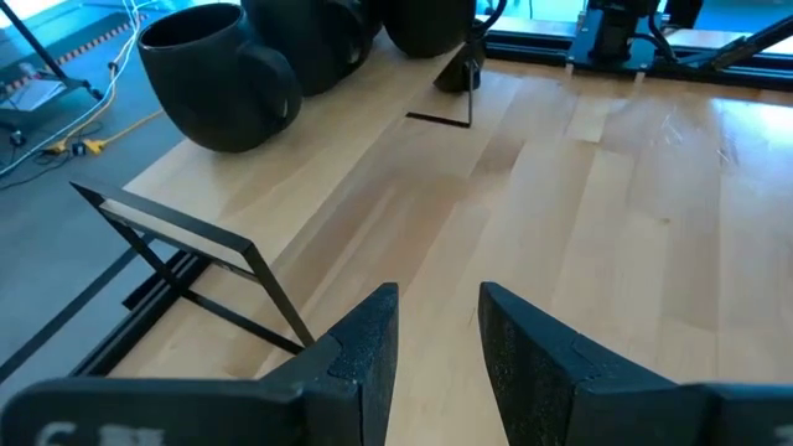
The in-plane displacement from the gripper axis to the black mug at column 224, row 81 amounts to 15 cm left and 6 cm up.
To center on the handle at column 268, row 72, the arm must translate left.
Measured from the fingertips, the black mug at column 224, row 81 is 28 cm away.
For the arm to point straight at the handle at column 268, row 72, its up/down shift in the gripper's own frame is 6 cm up.
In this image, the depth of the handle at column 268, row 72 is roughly 31 cm.
